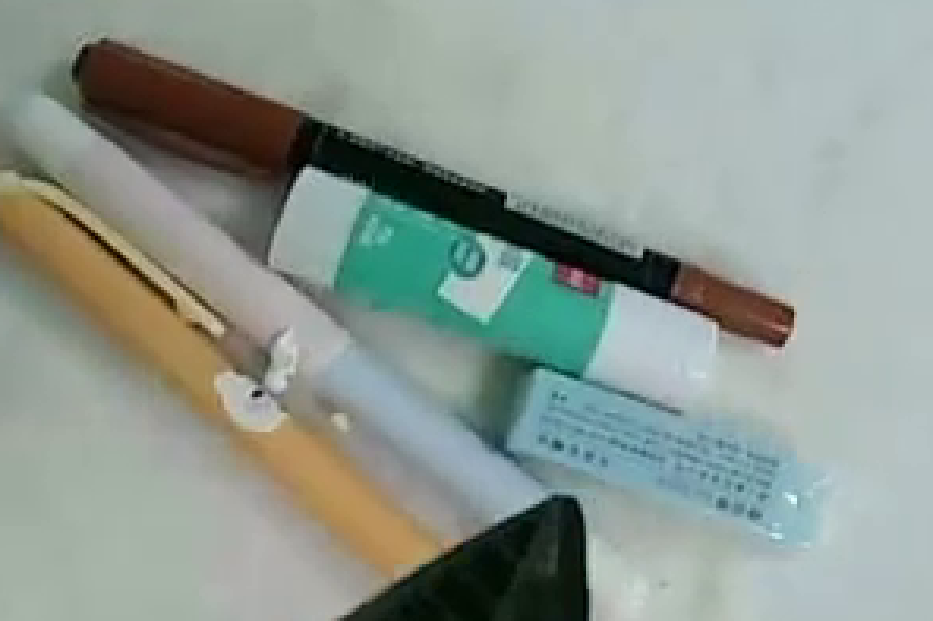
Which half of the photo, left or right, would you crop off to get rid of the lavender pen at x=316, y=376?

left

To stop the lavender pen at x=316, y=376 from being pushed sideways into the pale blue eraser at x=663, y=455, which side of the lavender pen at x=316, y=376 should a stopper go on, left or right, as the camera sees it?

right

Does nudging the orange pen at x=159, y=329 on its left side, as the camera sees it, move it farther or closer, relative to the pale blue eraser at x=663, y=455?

closer

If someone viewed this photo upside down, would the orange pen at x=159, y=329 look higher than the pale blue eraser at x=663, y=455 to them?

no

